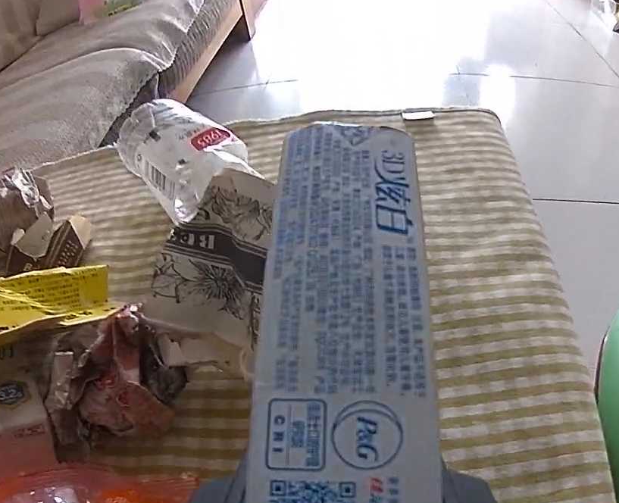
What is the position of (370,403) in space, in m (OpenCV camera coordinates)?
(0.011, 0.028, 0.081)

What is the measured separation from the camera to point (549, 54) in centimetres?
138.9

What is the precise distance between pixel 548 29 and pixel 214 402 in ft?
6.371

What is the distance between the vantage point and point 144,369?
19.0 cm

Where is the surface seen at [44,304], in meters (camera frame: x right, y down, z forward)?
(-0.135, 0.022, 0.209)

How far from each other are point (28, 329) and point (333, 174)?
0.522 ft

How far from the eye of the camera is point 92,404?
0.189 meters

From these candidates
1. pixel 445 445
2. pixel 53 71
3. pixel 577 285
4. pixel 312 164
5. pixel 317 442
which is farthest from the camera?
pixel 53 71

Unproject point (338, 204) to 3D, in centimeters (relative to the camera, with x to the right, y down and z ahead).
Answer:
(0.6, -1.1, 10.6)

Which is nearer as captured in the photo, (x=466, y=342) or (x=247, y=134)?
(x=466, y=342)

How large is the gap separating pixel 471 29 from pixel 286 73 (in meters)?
0.746

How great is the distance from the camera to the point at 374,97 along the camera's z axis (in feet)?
4.132

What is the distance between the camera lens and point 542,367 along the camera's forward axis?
196 mm

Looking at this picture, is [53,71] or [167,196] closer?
[167,196]

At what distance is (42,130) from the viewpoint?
63.0 centimetres

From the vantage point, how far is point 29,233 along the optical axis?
29.0 cm

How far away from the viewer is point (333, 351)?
0.088 metres

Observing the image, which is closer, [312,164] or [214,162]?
[312,164]

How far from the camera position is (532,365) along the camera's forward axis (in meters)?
0.198

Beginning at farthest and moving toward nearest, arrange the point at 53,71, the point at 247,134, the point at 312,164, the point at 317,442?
1. the point at 53,71
2. the point at 247,134
3. the point at 312,164
4. the point at 317,442

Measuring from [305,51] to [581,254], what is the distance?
3.872 ft

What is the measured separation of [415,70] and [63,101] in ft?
3.390

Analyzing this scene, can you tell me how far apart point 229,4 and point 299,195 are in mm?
1496
